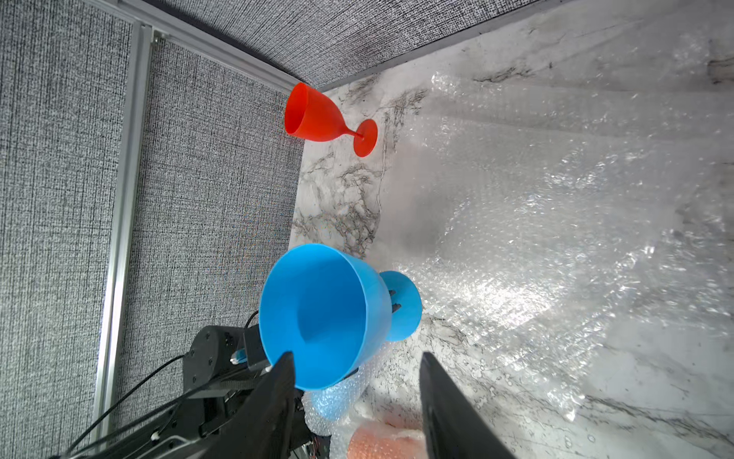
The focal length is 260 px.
Assess if the surface at (465,345) is at a larger distance from the camera than the loose bubble wrap sheet near (555,238). (Y/N) -> Y
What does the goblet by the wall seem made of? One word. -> Plastic
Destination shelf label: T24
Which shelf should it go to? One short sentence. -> It should go to shelf T24.
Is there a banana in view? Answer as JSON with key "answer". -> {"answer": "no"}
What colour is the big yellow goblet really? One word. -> Blue
